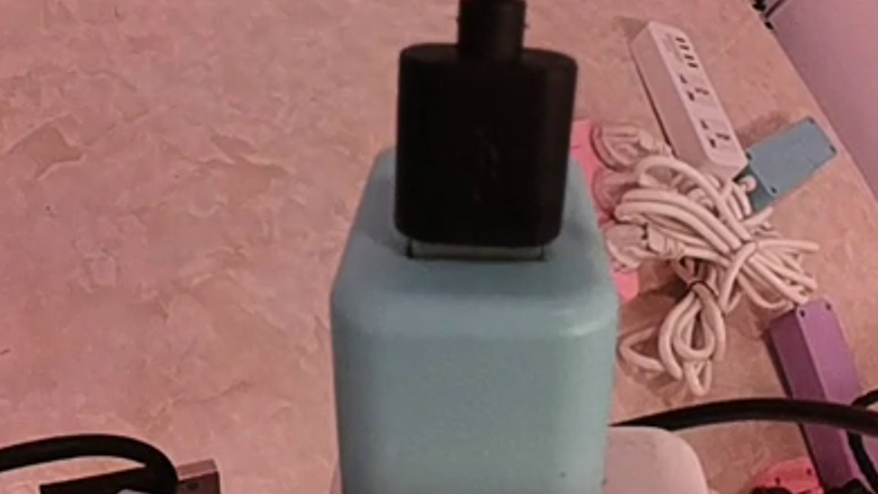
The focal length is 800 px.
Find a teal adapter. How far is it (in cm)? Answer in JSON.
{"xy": [470, 362], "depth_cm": 6.5}
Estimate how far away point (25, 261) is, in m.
0.341
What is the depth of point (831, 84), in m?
0.933
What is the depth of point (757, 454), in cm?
50.9
